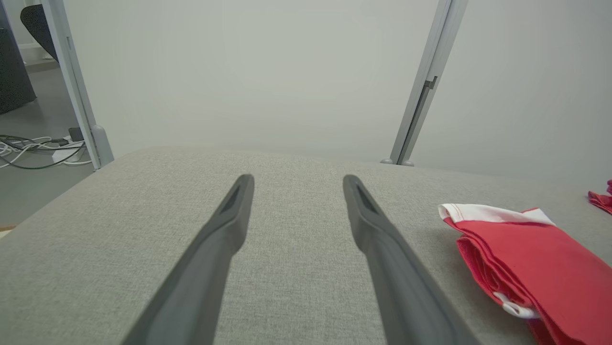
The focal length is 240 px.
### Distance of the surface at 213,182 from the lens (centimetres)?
around 34.5 centimetres

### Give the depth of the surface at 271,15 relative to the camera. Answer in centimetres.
around 59.5 centimetres

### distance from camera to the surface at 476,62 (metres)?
around 0.616 metres

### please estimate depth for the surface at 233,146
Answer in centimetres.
around 77.6 centimetres

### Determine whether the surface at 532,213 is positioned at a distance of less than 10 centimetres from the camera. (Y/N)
N

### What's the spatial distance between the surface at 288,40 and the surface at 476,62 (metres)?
around 0.509 metres

